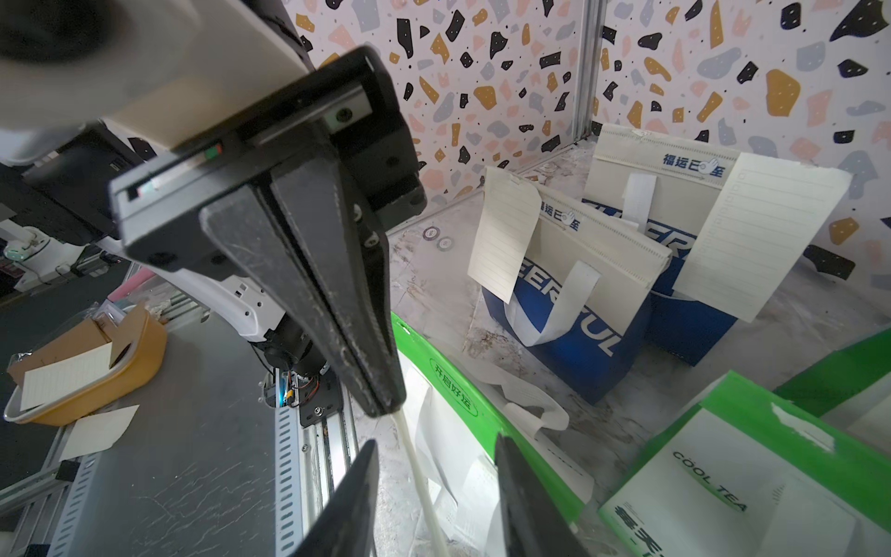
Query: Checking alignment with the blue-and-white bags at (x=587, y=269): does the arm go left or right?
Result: Right
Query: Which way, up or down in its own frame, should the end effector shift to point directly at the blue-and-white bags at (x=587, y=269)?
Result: Down
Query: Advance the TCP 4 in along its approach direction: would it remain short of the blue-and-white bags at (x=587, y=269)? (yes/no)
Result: Yes
